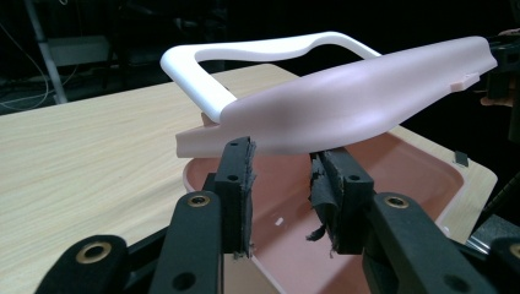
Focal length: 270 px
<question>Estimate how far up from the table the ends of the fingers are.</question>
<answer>The tool tip's height over the table is 19.5 centimeters.</answer>
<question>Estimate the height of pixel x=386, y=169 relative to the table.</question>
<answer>Pixel x=386, y=169 is 8.8 centimeters above the table.</answer>
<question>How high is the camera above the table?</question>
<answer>The lens's height over the table is 26.6 centimeters.</answer>
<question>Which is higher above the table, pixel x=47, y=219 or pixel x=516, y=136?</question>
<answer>The one that's higher is pixel x=516, y=136.</answer>
